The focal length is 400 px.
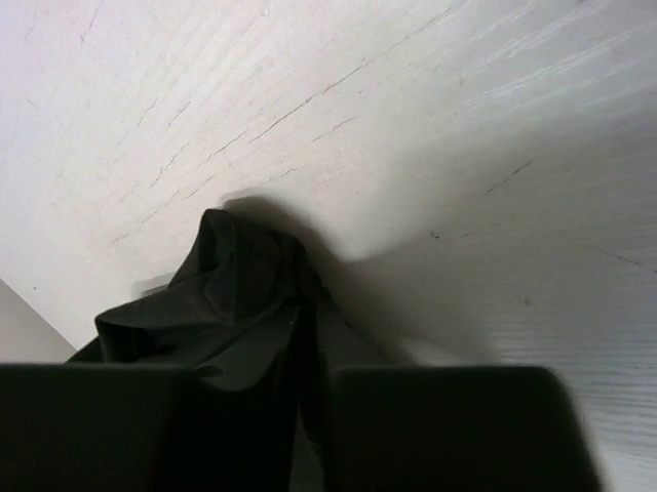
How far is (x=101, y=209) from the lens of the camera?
8.08 inches

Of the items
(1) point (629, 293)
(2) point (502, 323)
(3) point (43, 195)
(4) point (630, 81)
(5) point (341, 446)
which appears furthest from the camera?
(3) point (43, 195)

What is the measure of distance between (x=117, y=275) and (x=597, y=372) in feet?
0.868

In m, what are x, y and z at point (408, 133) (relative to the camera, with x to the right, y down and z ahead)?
(0.017, -0.026, 0.087)

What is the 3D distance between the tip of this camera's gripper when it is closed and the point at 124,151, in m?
0.092

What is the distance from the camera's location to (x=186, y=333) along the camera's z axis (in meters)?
0.202

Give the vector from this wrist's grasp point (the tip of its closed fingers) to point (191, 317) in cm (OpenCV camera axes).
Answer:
(-5.2, 1.1, 2.1)

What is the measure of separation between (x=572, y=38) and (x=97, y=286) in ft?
1.111

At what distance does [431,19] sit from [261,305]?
10.0cm

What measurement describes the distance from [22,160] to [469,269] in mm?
244

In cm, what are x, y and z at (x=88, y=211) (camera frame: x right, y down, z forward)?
(-13.1, -2.2, 21.7)

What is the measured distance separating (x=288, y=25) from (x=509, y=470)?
88mm

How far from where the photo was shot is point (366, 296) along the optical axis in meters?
0.135

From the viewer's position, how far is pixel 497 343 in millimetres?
117

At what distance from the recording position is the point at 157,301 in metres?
0.188

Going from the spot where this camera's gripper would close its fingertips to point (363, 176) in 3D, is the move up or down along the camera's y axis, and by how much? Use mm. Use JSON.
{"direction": "up", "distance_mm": 36}

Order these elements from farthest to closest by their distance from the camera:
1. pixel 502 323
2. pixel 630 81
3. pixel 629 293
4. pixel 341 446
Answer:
pixel 502 323, pixel 629 293, pixel 630 81, pixel 341 446

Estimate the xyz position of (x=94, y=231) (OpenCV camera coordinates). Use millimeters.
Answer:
(-136, -12, 232)

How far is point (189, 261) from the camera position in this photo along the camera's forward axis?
16.5 cm

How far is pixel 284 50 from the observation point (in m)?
0.089

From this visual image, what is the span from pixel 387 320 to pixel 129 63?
0.115 m

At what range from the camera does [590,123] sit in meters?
0.067

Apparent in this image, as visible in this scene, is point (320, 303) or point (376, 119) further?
point (320, 303)

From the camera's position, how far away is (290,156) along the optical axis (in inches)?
4.34

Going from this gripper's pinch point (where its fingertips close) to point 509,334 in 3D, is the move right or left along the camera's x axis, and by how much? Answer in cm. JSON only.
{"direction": "right", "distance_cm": 5.7}

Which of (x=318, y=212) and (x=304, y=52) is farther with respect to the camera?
(x=318, y=212)
